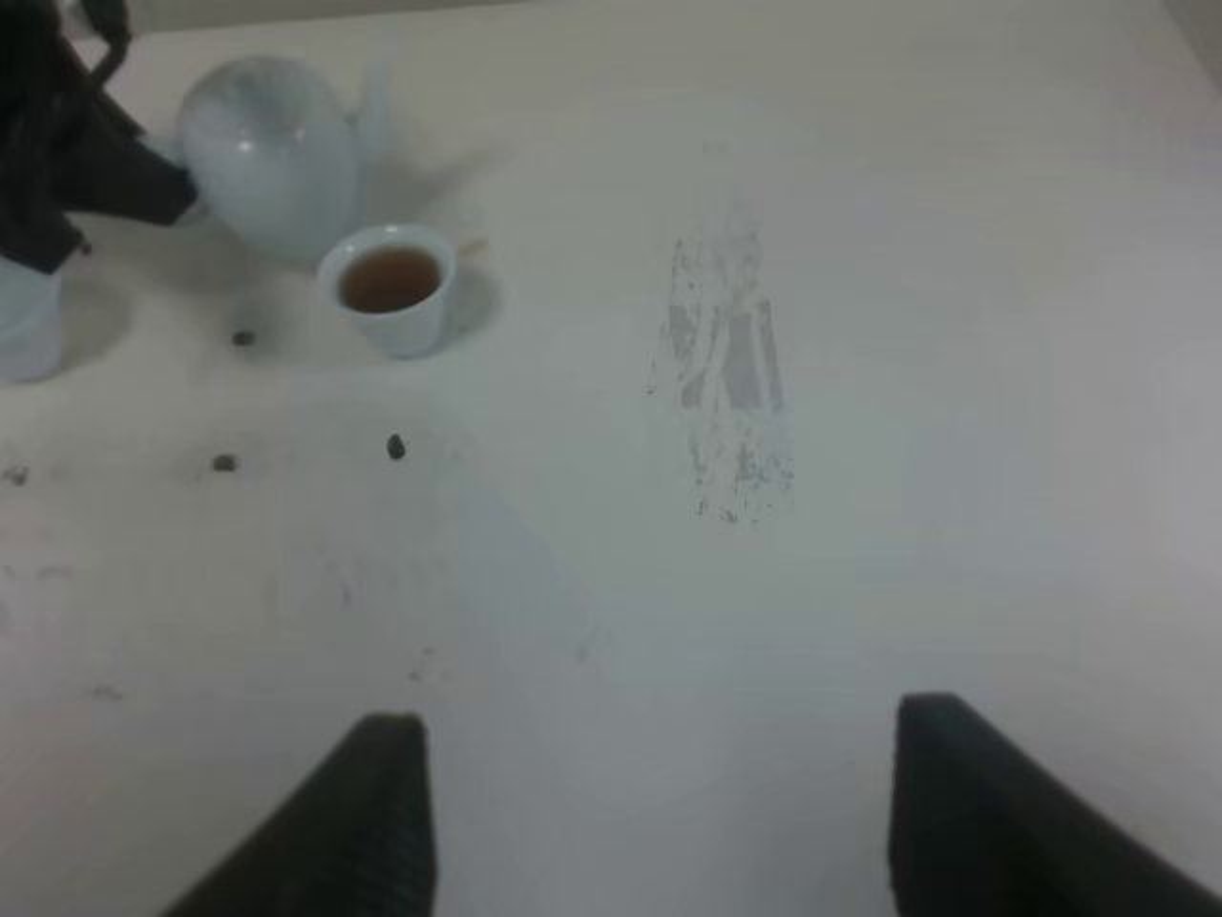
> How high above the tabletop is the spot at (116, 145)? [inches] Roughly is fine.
4 in
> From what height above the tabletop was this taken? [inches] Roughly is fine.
14 in
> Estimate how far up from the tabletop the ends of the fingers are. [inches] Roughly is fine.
9 in
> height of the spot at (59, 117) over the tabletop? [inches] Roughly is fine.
5 in
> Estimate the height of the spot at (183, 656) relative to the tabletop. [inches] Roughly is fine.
0 in
